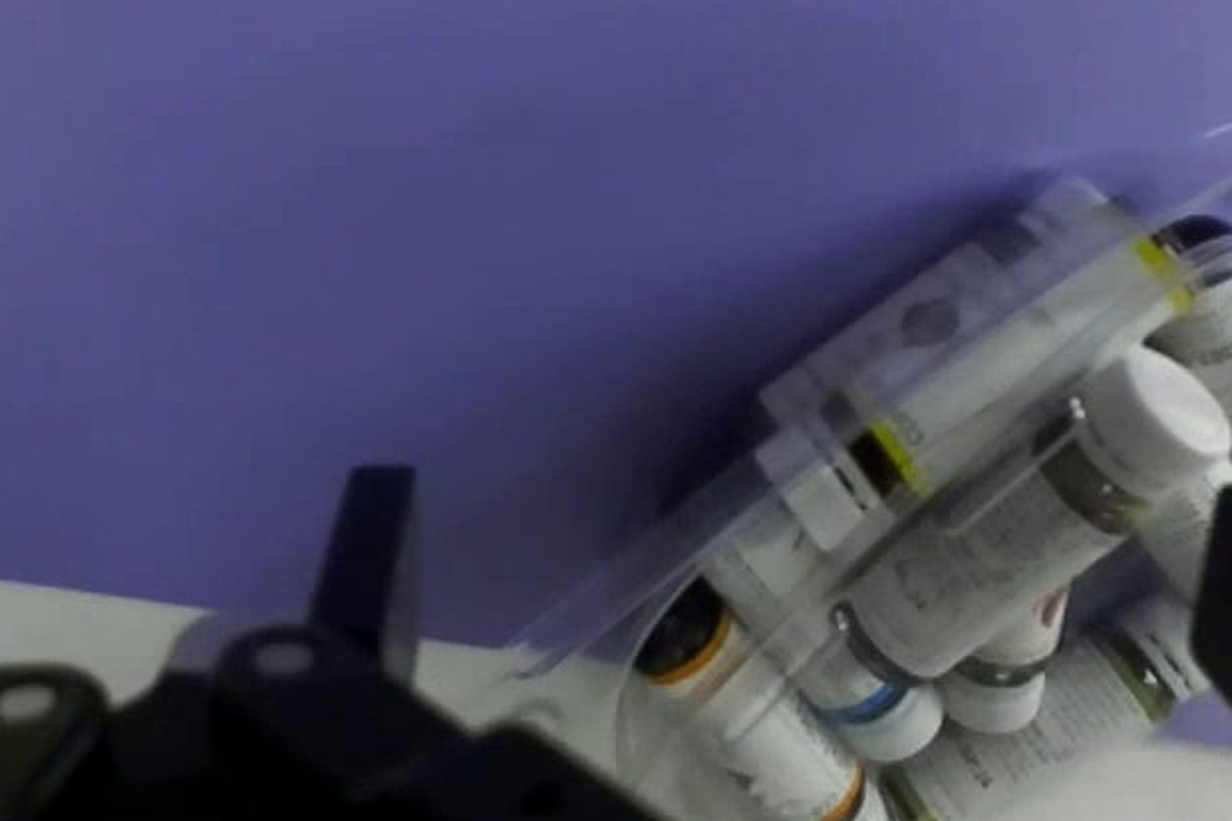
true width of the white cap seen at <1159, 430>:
0.02 metres.
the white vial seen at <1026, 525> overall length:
0.08 metres.
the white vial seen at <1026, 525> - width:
0.02 metres.
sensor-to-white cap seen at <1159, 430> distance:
0.23 metres.
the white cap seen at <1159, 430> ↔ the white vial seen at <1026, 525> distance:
0.03 metres.
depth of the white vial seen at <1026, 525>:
0.25 metres.
